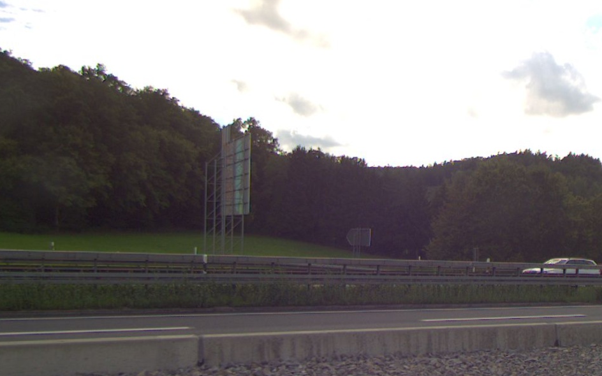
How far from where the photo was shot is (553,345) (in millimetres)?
5528

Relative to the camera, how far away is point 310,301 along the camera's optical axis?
20065 millimetres

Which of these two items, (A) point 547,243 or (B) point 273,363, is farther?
(A) point 547,243

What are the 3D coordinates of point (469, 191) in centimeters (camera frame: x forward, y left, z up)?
(5326, -1459, -19)

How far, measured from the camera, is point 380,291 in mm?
21370

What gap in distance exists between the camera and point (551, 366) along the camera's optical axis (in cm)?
459

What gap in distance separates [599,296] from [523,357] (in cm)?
2354

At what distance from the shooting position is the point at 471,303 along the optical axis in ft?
68.4

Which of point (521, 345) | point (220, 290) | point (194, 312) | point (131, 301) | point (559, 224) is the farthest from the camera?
point (559, 224)

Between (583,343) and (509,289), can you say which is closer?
(583,343)

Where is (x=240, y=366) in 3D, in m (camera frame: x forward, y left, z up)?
(4.45, 0.43, -1.22)

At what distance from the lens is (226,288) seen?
19651 millimetres

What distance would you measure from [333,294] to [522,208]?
37.6m

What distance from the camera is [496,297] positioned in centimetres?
2324

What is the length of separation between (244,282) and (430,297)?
21.8 ft

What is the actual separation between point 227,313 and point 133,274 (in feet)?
12.4

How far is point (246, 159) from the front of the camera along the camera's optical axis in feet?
112

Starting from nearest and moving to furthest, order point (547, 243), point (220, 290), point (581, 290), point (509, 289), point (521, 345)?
point (521, 345) → point (220, 290) → point (509, 289) → point (581, 290) → point (547, 243)

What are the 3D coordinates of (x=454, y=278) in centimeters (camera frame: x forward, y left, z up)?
(2302, -577, -323)

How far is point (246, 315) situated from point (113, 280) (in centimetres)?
482

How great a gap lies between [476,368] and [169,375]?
2202 millimetres

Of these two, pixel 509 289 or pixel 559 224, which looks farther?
pixel 559 224

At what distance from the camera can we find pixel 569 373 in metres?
4.37
